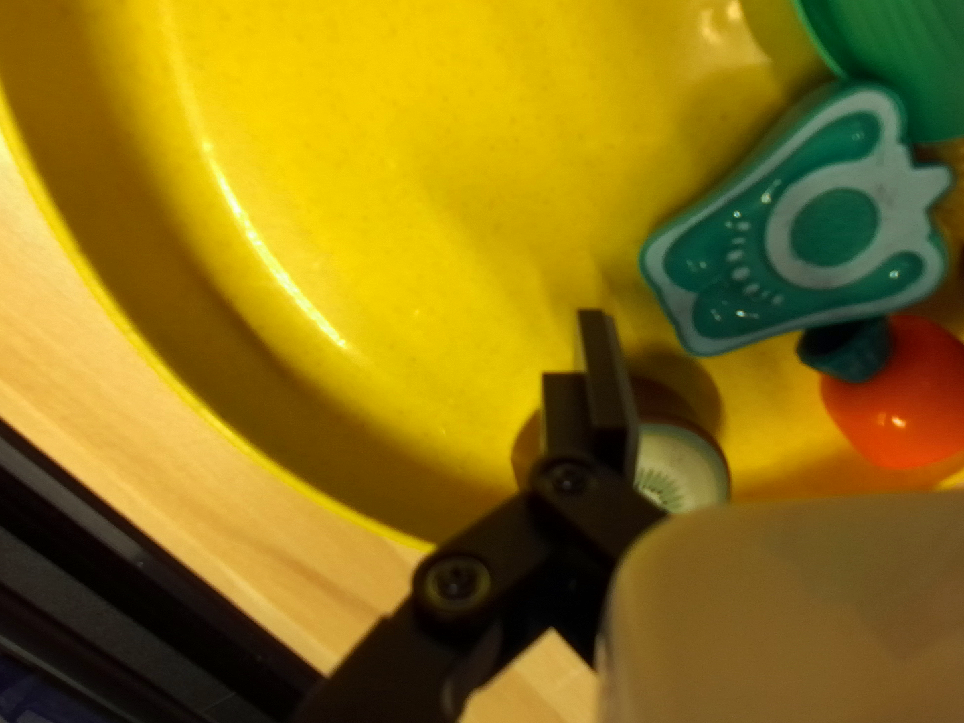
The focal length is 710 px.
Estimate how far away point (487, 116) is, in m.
0.140
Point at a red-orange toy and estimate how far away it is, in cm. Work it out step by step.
Position in the image: (909, 410)
Opposite edges: (872, 320), (941, 459)
Span in the image = sqrt((941 - 872)^2 + (459 - 320)^2) = 155 px
True span: about 3.5 cm
Depth = focal length * true span / span in the image = 710 * 3.5 / 155 = 16.0 cm
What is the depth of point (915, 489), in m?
0.180
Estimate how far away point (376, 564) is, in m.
0.190
